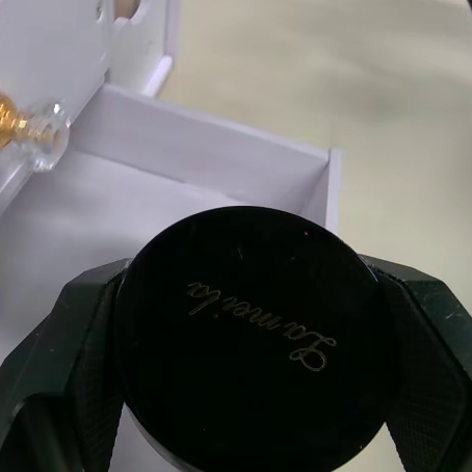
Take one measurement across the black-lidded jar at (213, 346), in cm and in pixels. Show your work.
Actual span ≈ 4.9 cm
Edge pixels: (115, 348), (394, 343)
Apparent span = √((394 - 115)² + (348 - 343)²) = 279 px
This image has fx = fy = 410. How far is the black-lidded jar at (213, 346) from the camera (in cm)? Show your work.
Distance = focal length × actual span / apparent span = 410 × 4.9 / 279 = 7.2 cm
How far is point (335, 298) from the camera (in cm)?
7.6
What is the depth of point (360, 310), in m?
0.075
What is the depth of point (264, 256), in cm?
8.0
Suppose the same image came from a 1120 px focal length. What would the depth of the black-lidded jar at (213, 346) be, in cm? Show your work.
Distance = focal length × actual span / apparent span = 1120 × 4.9 / 279 = 19.7 cm
